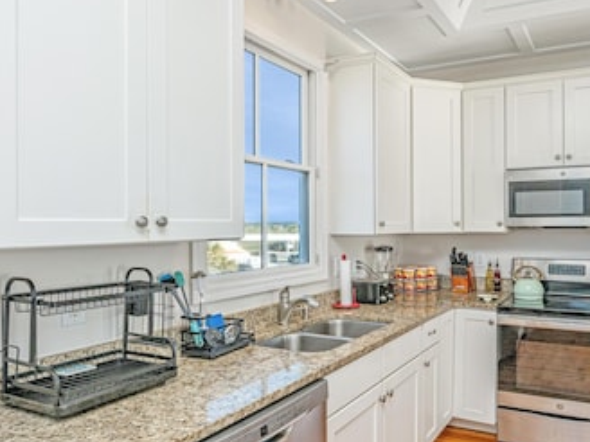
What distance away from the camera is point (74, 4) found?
145 centimetres

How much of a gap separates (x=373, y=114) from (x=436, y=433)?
78.1 inches

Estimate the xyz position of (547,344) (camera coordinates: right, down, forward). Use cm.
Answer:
(149, 72, 269)

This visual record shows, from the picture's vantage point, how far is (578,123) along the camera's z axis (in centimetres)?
303

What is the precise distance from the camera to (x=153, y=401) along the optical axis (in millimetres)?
1496

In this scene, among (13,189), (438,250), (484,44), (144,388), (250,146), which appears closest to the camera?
(13,189)

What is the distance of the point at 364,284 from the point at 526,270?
3.91ft

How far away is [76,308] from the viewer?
1.77 m

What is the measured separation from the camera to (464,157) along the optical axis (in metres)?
3.50

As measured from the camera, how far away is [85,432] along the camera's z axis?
130 centimetres

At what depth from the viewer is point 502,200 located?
10.9 feet

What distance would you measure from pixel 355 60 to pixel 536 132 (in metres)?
1.33

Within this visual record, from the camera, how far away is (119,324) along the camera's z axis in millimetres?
1939

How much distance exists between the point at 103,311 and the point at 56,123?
0.74m

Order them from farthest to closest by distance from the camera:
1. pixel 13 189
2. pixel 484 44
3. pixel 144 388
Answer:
pixel 484 44 > pixel 144 388 > pixel 13 189

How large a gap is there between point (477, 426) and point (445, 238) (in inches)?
56.4

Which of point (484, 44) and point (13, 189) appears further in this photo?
point (484, 44)

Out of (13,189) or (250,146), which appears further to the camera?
(250,146)

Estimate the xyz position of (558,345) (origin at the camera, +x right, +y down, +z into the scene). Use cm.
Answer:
(154, 73, 265)

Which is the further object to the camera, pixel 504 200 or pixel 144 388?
pixel 504 200

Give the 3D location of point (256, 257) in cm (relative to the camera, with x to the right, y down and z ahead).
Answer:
(-17, 20, 270)

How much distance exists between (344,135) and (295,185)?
465 mm

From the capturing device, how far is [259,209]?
8.95 ft
